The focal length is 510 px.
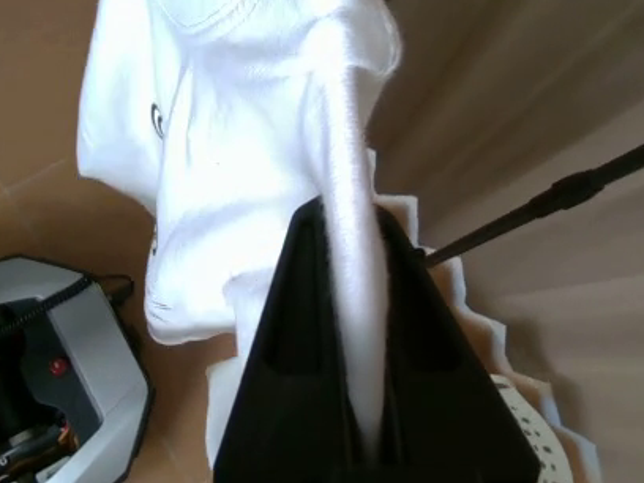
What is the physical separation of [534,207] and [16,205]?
1089 mm

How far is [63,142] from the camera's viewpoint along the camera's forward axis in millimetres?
1194

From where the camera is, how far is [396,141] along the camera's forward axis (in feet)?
3.90

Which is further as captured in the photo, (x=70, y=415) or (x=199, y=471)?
(x=199, y=471)

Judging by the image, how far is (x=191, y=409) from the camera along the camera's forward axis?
1.13m

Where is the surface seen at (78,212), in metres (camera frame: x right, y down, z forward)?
(-0.567, -0.068, 1.165)

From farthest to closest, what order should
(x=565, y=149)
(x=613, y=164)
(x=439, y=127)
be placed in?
1. (x=439, y=127)
2. (x=565, y=149)
3. (x=613, y=164)

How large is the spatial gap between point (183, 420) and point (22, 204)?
0.61m

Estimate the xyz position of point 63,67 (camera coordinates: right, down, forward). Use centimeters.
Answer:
(-64.4, -43.6, 124.0)

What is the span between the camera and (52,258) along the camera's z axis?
112.7 centimetres

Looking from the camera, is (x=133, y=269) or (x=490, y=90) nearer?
(x=490, y=90)

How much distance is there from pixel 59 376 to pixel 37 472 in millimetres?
199

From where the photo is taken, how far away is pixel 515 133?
893 millimetres

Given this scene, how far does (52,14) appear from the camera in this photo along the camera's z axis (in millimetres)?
1265

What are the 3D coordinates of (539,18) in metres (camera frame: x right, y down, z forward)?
(0.288, -0.296, 0.676)

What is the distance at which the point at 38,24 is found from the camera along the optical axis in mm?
1250

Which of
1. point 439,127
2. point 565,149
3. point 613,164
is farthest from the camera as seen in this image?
point 439,127

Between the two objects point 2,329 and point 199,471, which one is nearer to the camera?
point 2,329

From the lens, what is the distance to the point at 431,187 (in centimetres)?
122.8

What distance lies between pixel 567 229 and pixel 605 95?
0.30 metres

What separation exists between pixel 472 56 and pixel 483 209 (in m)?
0.29

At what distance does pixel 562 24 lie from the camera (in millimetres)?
682

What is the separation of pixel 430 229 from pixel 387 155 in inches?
8.23
